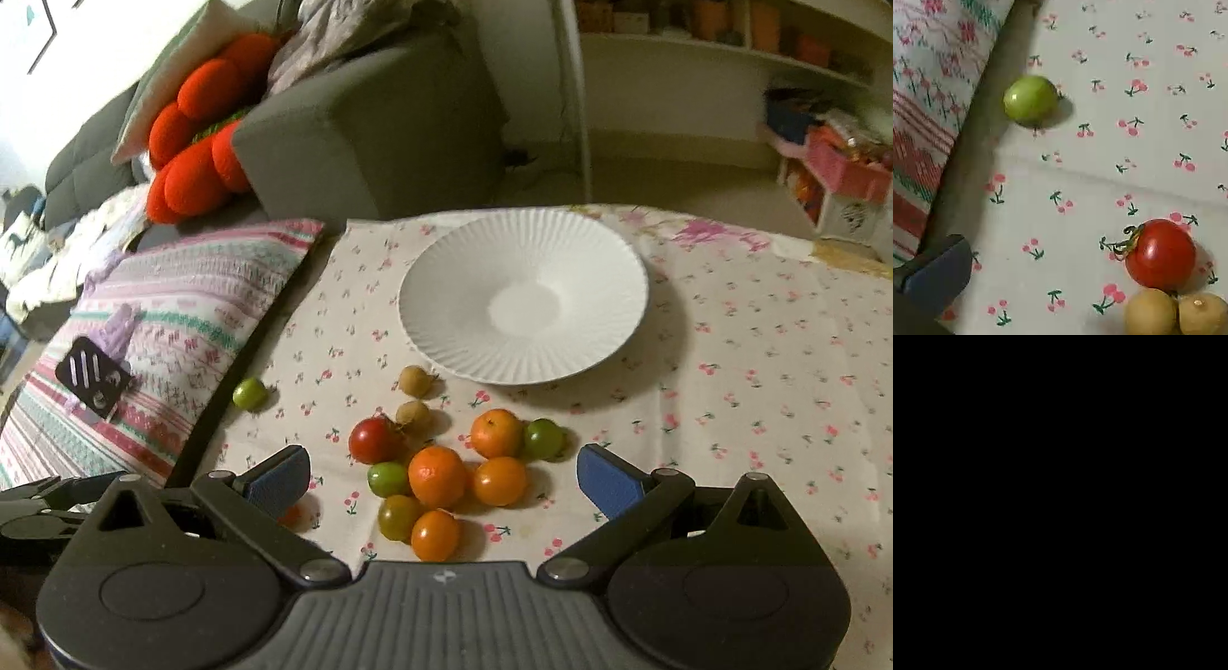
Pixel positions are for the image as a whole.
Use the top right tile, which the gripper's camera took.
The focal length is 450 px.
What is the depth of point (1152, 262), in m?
0.220
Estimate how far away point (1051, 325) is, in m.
0.215
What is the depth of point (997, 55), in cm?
31.9
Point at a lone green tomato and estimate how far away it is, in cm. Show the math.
Pixel: (1032, 100)
Edges: (1012, 120), (1050, 82)
Span in the image = √((1050 - 1012)² + (120 - 82)²) = 54 px
Physical span ≈ 3.5 cm
Distance = focal length · physical span / span in the image = 450 · 3.5 / 54 = 29.2 cm
